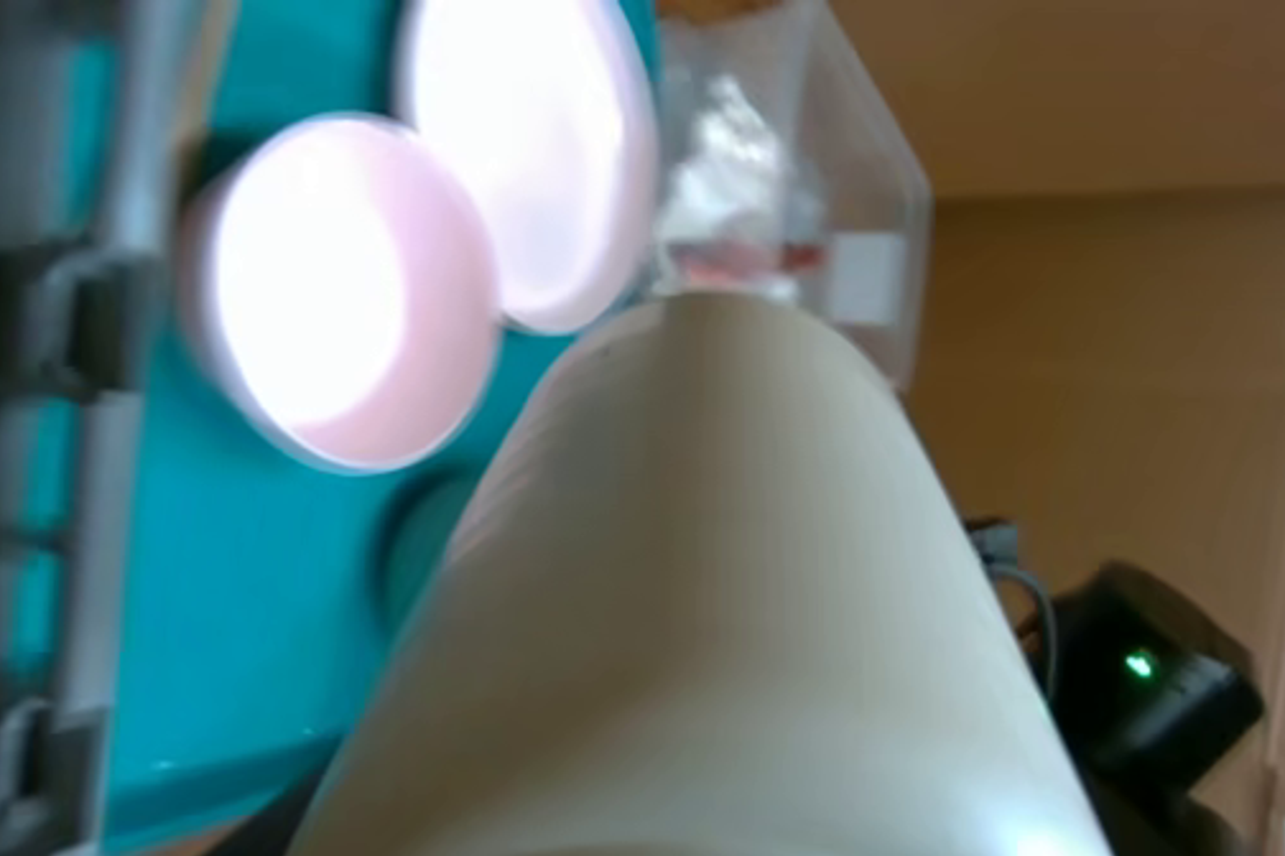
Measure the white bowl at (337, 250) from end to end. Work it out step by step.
True size: about 11.8 cm
Edge pixels: (246, 162), (451, 435)
Size in the image = sqrt((451 - 246)^2 + (435 - 162)^2) = 341 px
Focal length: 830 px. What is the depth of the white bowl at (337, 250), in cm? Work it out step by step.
Depth = focal length * true size / size in the image = 830 * 11.8 / 341 = 28.7 cm
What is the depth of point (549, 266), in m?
0.426
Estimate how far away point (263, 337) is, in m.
0.292
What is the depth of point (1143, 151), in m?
0.784
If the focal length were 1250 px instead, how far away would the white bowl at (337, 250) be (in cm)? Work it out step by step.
Depth = focal length * true size / size in the image = 1250 * 11.8 / 341 = 43.3 cm
